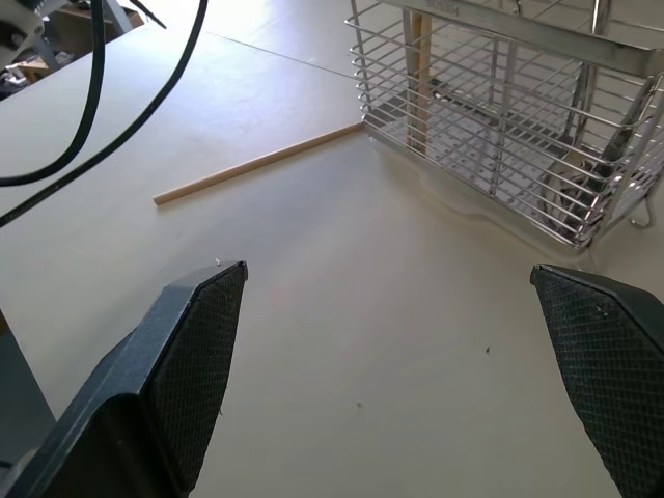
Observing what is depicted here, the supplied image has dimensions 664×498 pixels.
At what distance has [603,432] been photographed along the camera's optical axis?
0.238ft

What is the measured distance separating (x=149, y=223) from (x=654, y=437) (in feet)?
1.196

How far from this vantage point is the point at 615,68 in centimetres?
15.1

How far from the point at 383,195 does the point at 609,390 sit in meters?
0.260

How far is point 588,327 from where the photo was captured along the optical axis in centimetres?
7.8

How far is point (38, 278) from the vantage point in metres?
0.341

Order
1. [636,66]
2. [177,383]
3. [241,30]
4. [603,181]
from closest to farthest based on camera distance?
[177,383] → [636,66] → [603,181] → [241,30]

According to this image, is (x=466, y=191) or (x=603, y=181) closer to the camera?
(x=603, y=181)

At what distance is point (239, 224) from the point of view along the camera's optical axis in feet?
1.101

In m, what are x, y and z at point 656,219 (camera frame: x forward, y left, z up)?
(0.257, -0.210, 0.018)

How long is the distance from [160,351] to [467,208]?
26.8 cm

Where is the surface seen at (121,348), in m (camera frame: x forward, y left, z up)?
(0.064, 0.032, -0.016)

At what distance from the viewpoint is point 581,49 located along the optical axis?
0.516 feet

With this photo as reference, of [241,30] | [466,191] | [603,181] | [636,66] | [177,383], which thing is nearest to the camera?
[177,383]

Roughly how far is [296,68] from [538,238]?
0.349 metres

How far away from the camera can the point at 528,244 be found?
0.862 ft

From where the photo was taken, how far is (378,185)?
0.331m

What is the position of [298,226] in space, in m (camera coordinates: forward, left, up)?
(0.320, 0.022, 0.017)

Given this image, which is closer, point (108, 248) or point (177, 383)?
point (177, 383)

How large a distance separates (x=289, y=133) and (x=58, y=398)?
0.289m

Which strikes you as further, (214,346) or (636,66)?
(636,66)

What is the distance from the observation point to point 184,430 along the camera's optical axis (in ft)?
0.213

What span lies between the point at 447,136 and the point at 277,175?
0.491 ft
